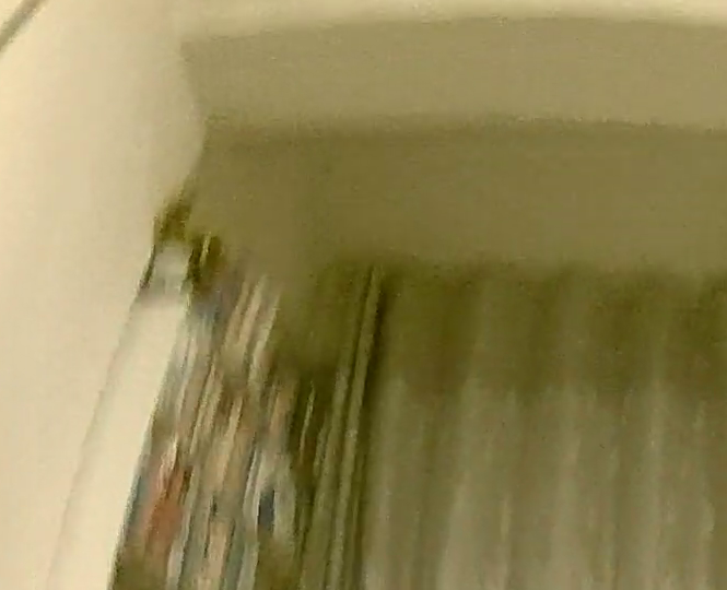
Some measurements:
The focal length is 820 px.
Pixel (371, 426) and the bookshelf at pixel (211, 449) sit about 0.7 metres from each other.
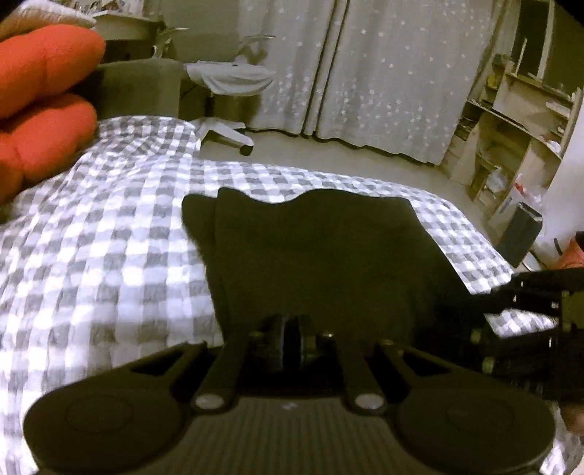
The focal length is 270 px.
Pixel (254, 279) and the curtains at pixel (383, 72) sit about 1.9 metres from each other.
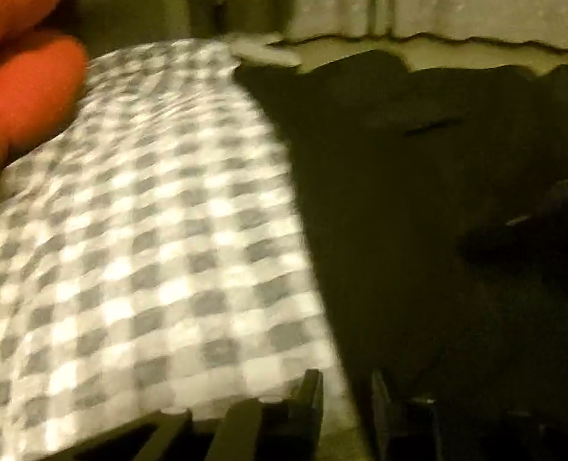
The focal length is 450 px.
The black garment at pixel (440, 212) and the grey-and-white checked sheet at pixel (141, 242) sit about 0.2 metres from each other.
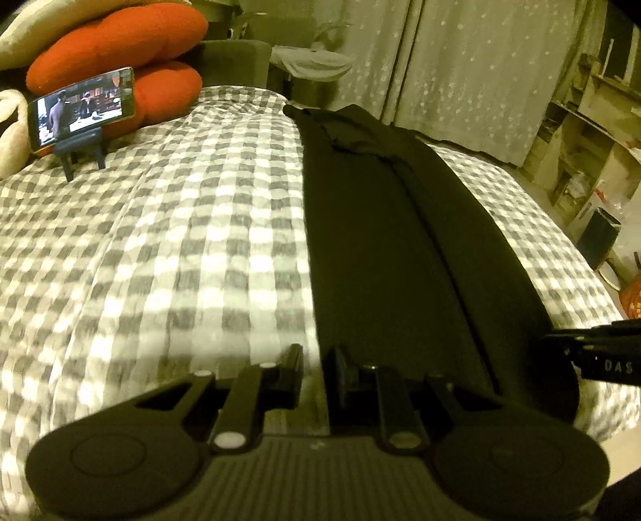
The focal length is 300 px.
Pixel (380, 441) and the long black garment at pixel (380, 240) sit about 0.2 metres from each other.
